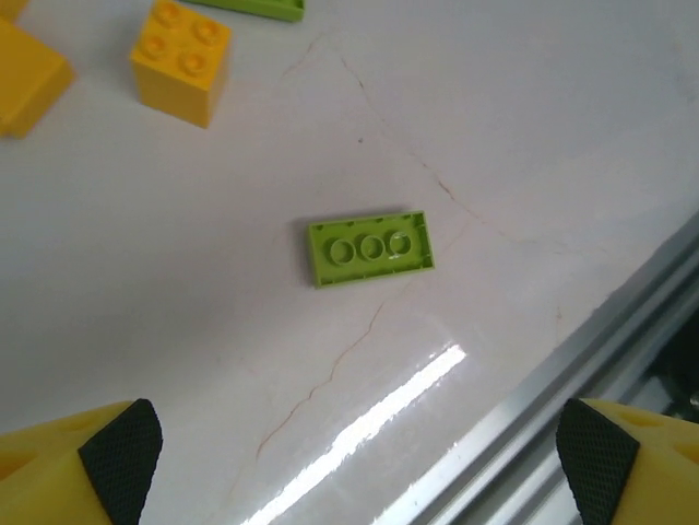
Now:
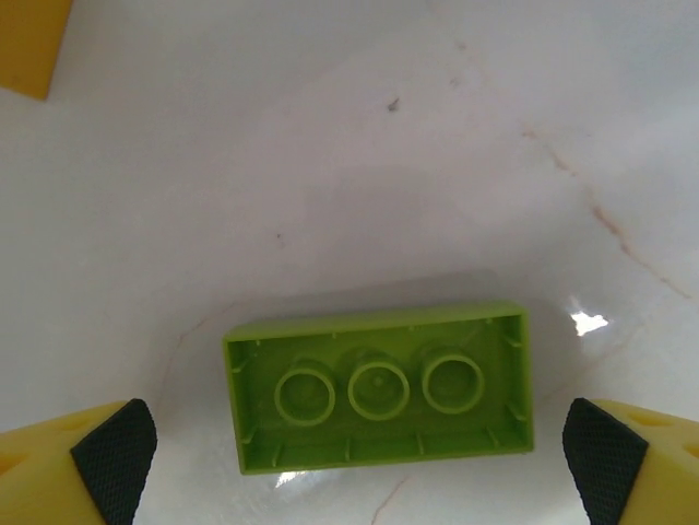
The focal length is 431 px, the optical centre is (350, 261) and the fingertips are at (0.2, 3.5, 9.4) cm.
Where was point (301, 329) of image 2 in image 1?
[342, 219]
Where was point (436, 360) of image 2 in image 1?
[393, 234]
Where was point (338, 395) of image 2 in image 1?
[356, 251]
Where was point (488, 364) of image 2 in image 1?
[413, 235]
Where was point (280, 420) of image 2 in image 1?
[330, 268]
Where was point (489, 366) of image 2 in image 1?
[414, 236]
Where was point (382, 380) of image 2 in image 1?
[374, 243]
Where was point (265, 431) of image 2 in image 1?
[325, 273]
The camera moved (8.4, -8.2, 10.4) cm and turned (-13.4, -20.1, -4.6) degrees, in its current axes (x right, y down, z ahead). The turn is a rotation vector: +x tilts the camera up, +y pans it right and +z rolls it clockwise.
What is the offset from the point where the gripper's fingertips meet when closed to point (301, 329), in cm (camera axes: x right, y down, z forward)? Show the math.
In image 1: (342, 219)
Lens distortion: small
With the camera's turn undone = (342, 219) rotated by (13.4, 20.1, 4.6) degrees = (512, 112)
Shift in y = 112 - 329 = -217 px
Pixels from centre = 112 - 261 = -149 px
Depth = (focal length · move down - pixels from centre · move ahead) / shift = (431 · (-8.2) - (-149) · 10.4) / (-217) = (-3534.2 - (-1549.6)) / (-217) = -1984.6 / (-217) = 9.1 cm
Right of the camera = (x - centre x) · depth / focal length = (301 - 350) · 9.1 / 431 = -1.0 cm
Down from the camera = (y - centre y) · depth / focal length = (329 - 261) · 9.1 / 431 = 1.4 cm
Offset = (right, down, depth) - fingertips = (-1.0, 1.4, 9.1) - (0.2, 3.5, 9.4) = (-1.2, -2.1, -0.3) cm
Between the fingers? no
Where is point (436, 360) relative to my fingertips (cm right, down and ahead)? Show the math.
In image 1: (393, 234)
Lens distortion: small
With the camera's turn undone = (393, 234) rotated by (13.4, 20.1, 4.6) degrees = (572, 130)
Shift in y = 130 - 360 = -230 px
Pixels from centre = 130 - 261 = -131 px
Depth = (focal length · move down - pixels from centre · move ahead) / shift = (431 · (-8.2) - (-131) · 10.4) / (-230) = (-3534.2 - (-1362.4)) / (-230) = -2171.8 / (-230) = 9.4 cm
Right of the camera = (x - centre x) · depth / focal length = (436 - 350) · 9.4 / 431 = 1.9 cm
Down from the camera = (y - centre y) · depth / focal length = (360 - 261) · 9.4 / 431 = 2.2 cm
Offset = (right, down, depth) - fingertips = (1.9, 2.2, 9.4) - (0.2, 3.5, 9.4) = (1.7, -1.3, 0.0) cm
Between the fingers? maybe
